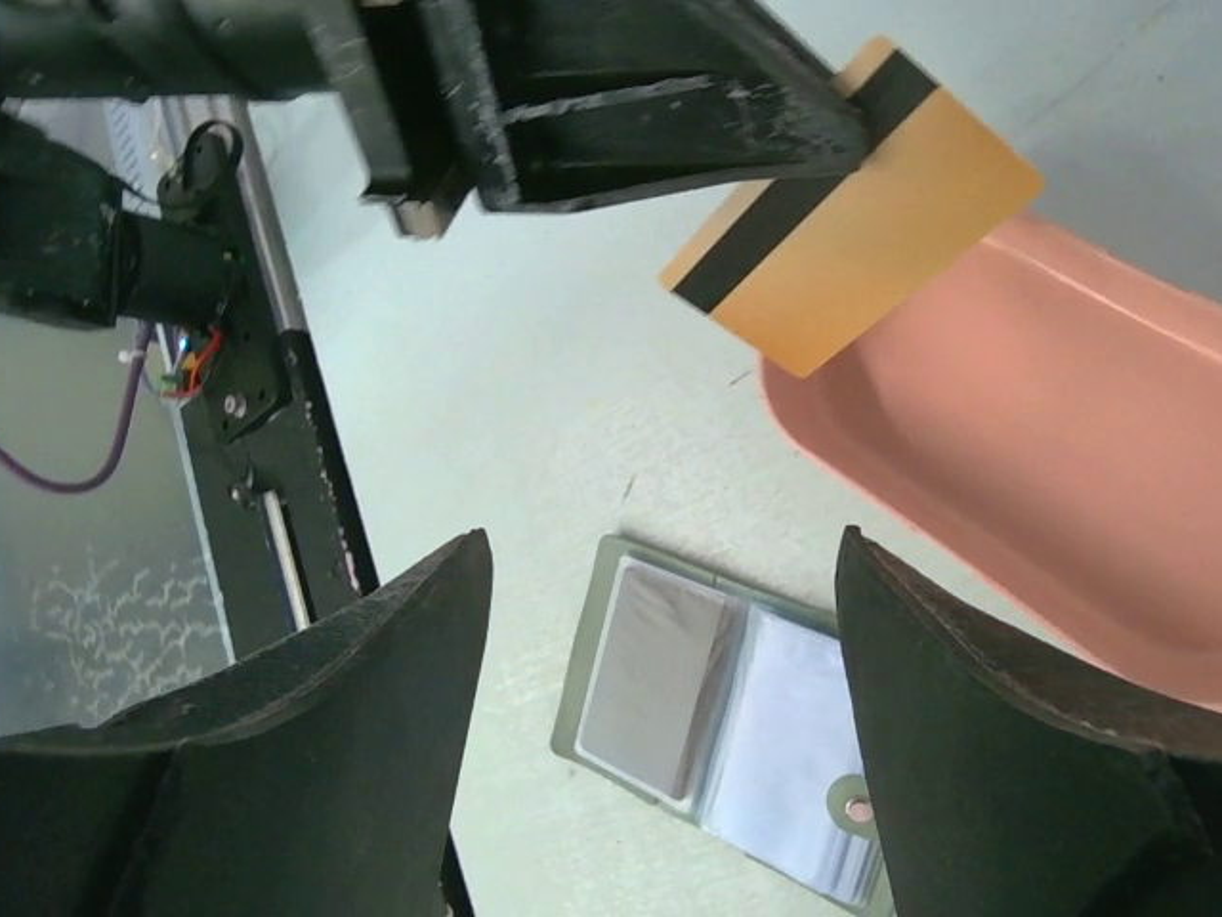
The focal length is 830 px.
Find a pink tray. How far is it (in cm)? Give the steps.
Position in the image: (1165, 469)
Edges: (1008, 590), (1216, 305)
Apparent size = √((1216 - 1008)² + (590 - 305)²) = 353 px
True size ≈ 10.9 cm
Distance = focal length · true size / apparent size = 830 · 10.9 / 353 = 25.6 cm
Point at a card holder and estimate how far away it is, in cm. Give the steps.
Position in the image: (705, 717)
Edges: (695, 822), (808, 609)
Apparent size = √((808 - 695)² + (822 - 609)²) = 241 px
True size ≈ 10.0 cm
Distance = focal length · true size / apparent size = 830 · 10.0 / 241 = 34.4 cm
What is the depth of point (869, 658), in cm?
12.5
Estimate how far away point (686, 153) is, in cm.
18.7
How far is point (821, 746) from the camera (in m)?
0.306
